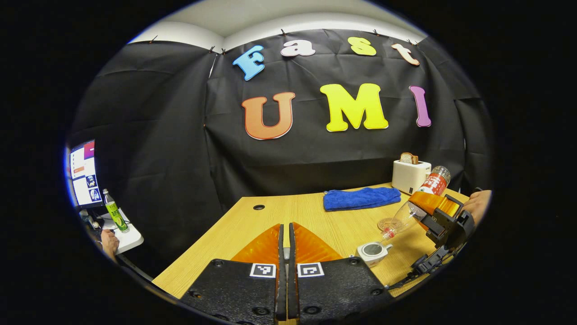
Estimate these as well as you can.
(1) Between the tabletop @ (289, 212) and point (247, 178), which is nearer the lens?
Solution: tabletop @ (289, 212)
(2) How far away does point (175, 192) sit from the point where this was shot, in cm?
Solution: 55.6
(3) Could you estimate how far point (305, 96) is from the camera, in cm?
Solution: 67.1
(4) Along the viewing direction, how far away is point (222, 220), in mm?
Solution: 486
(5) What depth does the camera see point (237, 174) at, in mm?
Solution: 792
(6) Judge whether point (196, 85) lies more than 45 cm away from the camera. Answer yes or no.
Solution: yes
